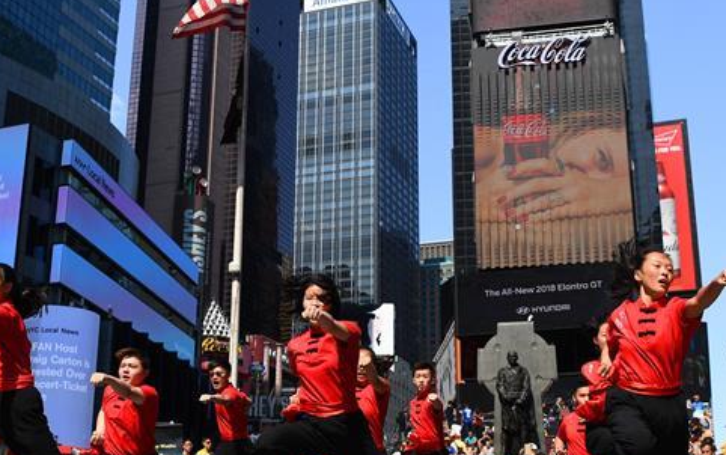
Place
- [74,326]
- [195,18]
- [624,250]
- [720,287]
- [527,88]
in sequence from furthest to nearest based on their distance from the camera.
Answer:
[527,88] → [74,326] → [195,18] → [624,250] → [720,287]

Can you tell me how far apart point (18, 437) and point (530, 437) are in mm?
38335

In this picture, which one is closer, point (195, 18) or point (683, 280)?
point (195, 18)

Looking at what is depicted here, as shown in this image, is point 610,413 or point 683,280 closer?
point 610,413

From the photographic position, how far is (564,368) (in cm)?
6793

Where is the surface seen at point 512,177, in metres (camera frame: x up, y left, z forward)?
(3.76, -11.26, 68.18)

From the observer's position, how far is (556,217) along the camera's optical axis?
2608 inches

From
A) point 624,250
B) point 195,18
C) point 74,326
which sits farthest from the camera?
point 74,326

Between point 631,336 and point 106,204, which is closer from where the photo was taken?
point 631,336

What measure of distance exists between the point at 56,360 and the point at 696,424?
4106 cm

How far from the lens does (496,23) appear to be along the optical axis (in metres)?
68.4

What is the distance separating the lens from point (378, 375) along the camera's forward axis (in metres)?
9.37

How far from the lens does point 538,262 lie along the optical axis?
65786 millimetres

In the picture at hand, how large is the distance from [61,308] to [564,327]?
33.6 m

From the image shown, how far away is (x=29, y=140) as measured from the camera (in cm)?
6251

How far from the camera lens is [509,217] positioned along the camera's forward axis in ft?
220

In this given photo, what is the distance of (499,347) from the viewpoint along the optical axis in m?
49.1

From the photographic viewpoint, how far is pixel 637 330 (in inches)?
284

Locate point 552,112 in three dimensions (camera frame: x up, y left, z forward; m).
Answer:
(8.62, -14.20, 68.38)

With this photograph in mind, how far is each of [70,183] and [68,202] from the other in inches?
57.9

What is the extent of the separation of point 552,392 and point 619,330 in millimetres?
57340

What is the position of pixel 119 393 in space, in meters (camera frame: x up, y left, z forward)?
(-1.61, 2.35, 8.72)

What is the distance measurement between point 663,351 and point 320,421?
2.78 m
